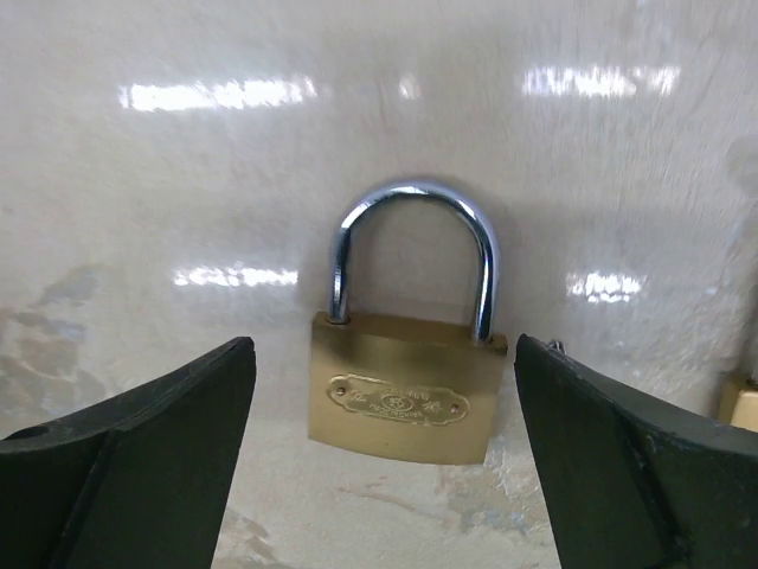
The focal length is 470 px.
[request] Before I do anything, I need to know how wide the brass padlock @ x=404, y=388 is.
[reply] 0.062 m.
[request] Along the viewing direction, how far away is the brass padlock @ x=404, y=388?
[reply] 0.160 m.
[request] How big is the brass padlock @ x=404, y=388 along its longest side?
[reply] 0.100 m.
